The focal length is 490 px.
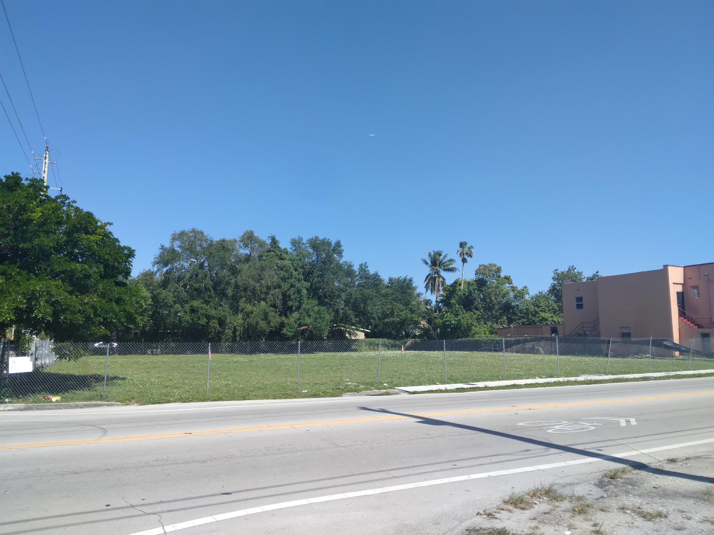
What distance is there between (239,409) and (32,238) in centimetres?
956

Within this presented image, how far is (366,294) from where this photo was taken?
66.6 meters

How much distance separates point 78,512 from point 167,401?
10528mm

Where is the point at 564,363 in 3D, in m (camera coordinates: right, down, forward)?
(13.23, 6.16, 31.36)

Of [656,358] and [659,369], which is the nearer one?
[659,369]

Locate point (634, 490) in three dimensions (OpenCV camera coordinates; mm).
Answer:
(3684, 2965, 6520)

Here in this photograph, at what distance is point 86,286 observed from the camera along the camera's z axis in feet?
59.3

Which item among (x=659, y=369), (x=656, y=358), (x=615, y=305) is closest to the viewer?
(x=659, y=369)

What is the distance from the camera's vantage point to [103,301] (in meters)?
17.7

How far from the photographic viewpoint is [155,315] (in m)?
52.1

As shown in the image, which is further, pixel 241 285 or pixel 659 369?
pixel 241 285

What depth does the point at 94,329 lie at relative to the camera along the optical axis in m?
17.4

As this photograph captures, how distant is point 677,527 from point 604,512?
721 millimetres

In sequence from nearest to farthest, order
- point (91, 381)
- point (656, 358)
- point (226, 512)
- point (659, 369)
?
point (226, 512) < point (91, 381) < point (659, 369) < point (656, 358)

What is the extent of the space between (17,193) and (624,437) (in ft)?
63.3

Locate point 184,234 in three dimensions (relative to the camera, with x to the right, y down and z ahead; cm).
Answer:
(-1928, -368, 5491)

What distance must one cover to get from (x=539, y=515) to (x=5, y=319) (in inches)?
591

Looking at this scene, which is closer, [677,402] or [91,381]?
[677,402]

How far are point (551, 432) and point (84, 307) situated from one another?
587 inches

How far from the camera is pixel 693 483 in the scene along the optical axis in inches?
269

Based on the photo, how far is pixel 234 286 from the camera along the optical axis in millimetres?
55500

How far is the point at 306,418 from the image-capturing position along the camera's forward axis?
39.8ft

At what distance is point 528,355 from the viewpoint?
3809 centimetres
